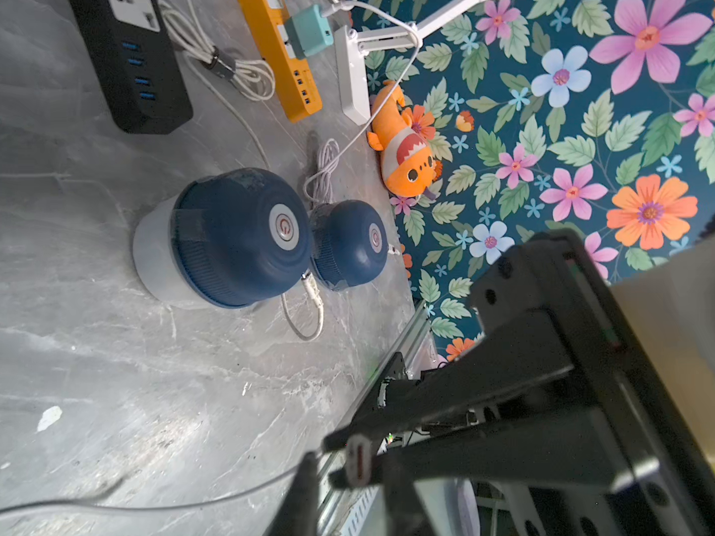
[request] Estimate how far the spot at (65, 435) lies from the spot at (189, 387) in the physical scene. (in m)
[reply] 0.082 meters.
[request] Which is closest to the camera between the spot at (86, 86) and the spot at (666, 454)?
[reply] The spot at (666, 454).
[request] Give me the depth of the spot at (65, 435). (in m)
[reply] 0.199 meters.
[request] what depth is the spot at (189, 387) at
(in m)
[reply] 0.271 meters.
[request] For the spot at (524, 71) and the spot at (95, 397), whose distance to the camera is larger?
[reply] The spot at (524, 71).
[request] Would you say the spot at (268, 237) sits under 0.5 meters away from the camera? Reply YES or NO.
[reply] YES.
